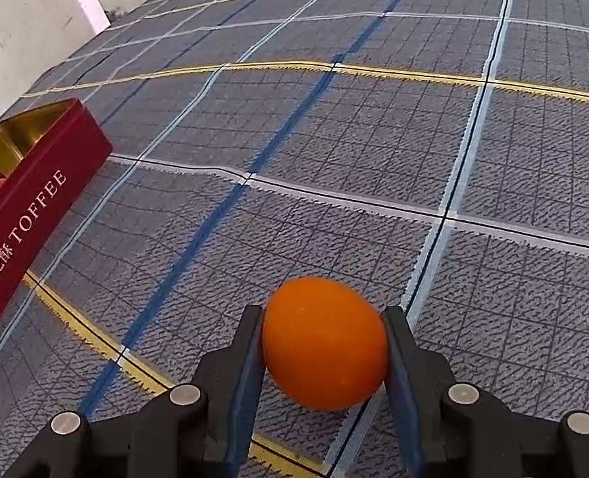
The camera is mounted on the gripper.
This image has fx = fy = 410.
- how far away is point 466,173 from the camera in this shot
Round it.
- Estimated at 17 cm.
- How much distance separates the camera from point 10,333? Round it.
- 19 cm or so.
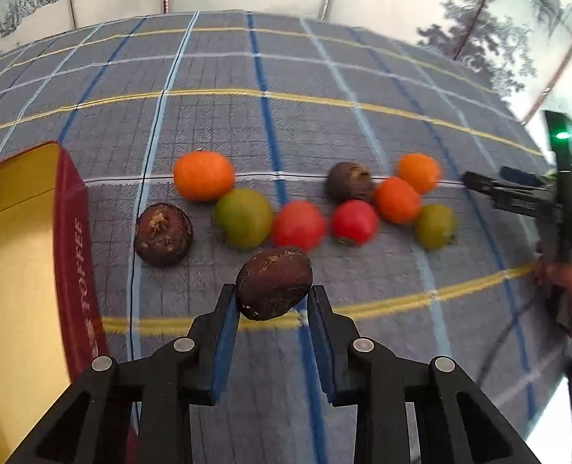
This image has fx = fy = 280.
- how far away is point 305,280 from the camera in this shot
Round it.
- Estimated at 11 cm.
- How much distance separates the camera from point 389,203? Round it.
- 19 cm or so.
